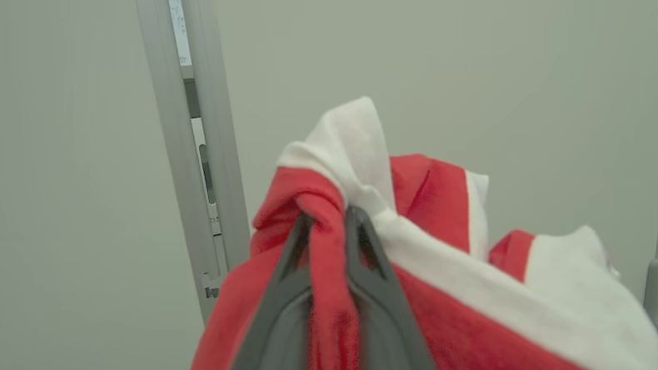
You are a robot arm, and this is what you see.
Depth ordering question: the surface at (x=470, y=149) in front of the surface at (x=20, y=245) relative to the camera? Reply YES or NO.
NO.
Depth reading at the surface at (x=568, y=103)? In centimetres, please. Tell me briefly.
Somewhere near 70 centimetres.
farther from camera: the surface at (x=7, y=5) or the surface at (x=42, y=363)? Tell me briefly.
That would be the surface at (x=42, y=363).
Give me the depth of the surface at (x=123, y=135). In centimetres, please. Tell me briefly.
The surface at (x=123, y=135) sits about 45 centimetres away.
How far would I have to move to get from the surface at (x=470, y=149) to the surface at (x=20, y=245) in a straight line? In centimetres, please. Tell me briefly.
Around 60 centimetres, point to point.
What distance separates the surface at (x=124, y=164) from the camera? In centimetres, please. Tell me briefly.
That's 46 centimetres.
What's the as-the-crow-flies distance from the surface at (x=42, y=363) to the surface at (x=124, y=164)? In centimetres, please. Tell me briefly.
Somewhere around 25 centimetres.
